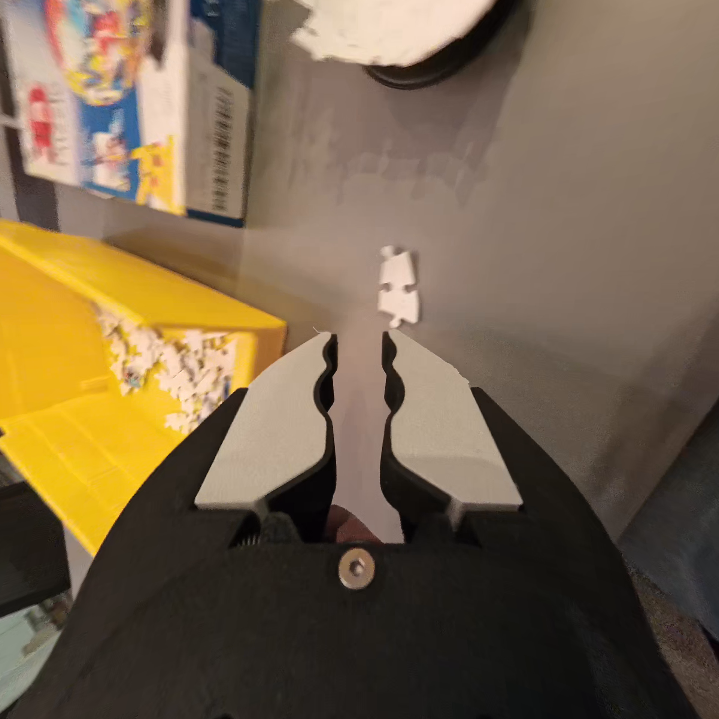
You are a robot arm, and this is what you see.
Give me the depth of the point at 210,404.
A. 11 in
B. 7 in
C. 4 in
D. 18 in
A.
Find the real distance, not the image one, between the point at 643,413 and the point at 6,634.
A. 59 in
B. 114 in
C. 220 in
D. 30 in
C.
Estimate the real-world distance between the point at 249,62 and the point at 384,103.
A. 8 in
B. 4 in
B.
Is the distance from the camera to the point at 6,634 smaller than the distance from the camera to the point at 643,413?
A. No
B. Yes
A.
